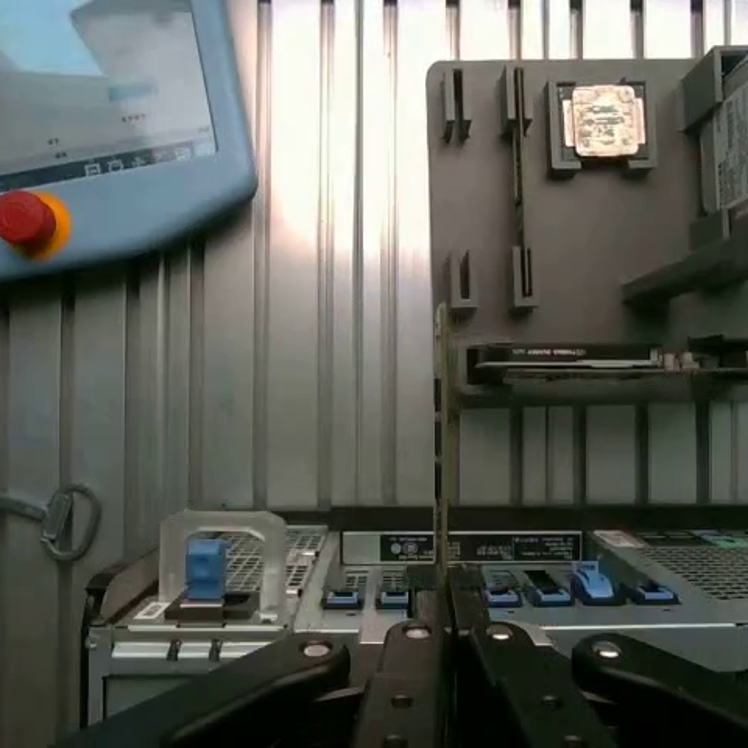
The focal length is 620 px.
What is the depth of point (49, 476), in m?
0.372
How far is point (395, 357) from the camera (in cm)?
38.2
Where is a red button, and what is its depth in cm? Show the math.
Pixel: (22, 218)
Edge pixels: (23, 190), (23, 245)
Size in pixels = 245 − 190 = 55 px
True size ≈ 2.9 cm
Distance from the camera = focal length × true size ÷ size in pixels = 620 × 2.9 ÷ 55 = 32.7 cm
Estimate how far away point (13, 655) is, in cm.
36.9
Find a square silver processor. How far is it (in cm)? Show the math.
Pixel: (603, 116)
Edge pixels: (564, 123), (645, 119)
Size in pixels = √((645 − 564)² + (123 − 119)²) = 81 px
True size ≈ 5.0 cm
Distance from the camera = focal length × true size ÷ size in pixels = 620 × 5.0 ÷ 81 = 38.3 cm
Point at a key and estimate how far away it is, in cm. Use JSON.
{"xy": [53, 513], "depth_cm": 36.9}
